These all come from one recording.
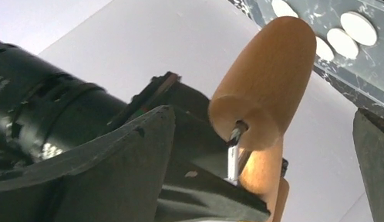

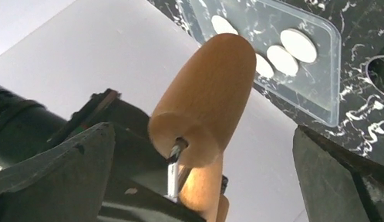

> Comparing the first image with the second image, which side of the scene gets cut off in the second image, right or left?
left
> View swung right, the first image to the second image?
yes
